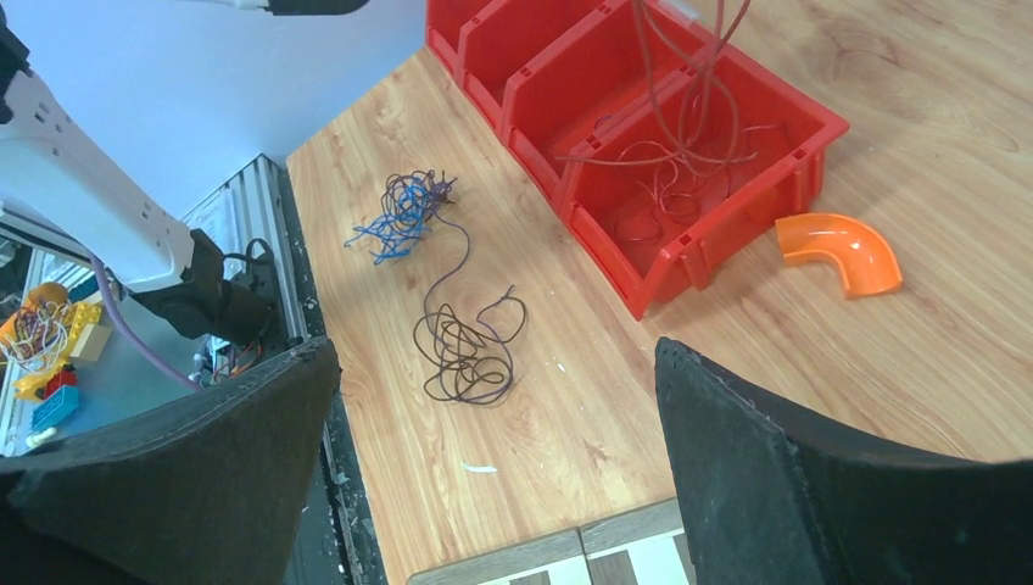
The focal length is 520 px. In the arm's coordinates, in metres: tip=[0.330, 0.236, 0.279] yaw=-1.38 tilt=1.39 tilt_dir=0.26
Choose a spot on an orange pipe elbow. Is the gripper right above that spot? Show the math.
Orange pipe elbow: pixel (830, 238)
Spot straight below the gripper: (660, 482)
Error right in the image ≈ 0.143 m
Error up in the image ≈ 0.150 m
Image right, in the arm's axes = (cos(yaw), sin(yaw)) = (cos(-1.38), sin(-1.38)) = (0.190, -0.982)
Image up, in the arm's axes = (-sin(yaw), cos(yaw)) = (0.982, 0.190)
Move = error right * image right + error up * image up = 0.143 * (0.190, -0.982) + 0.150 * (0.982, 0.190) = (0.174, -0.112) m
New position = tip + move = (0.330, 0.236) + (0.174, -0.112) = (0.504, 0.124) m
Length of the move = sqrt(0.174^2 + (-0.112)^2) = 0.207 m
Lined up (within 0.02 m)? 0.207 >= 0.02, so no
